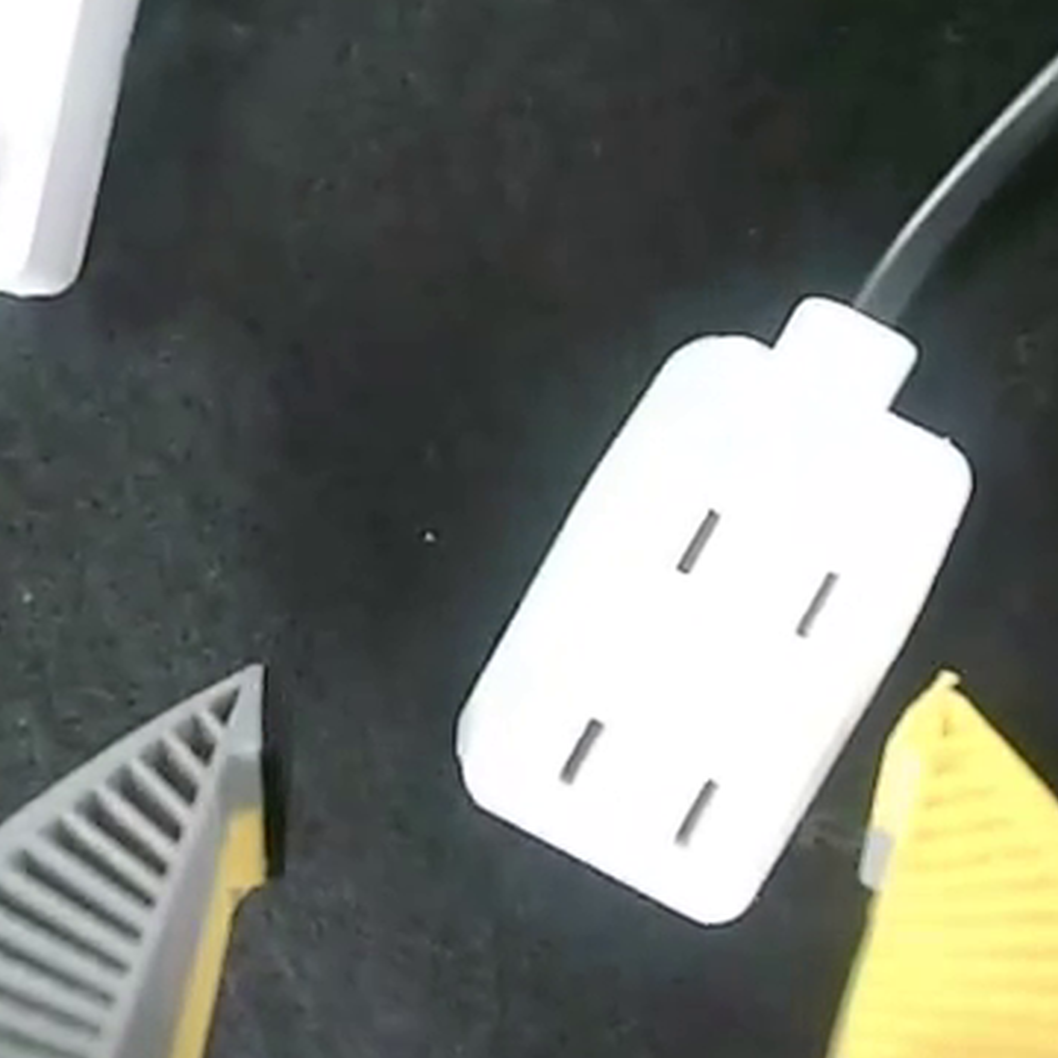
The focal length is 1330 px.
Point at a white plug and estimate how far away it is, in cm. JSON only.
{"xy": [721, 606], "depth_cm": 11.8}
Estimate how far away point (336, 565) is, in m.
0.142
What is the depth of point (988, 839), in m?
0.106
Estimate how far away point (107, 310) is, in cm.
14.1
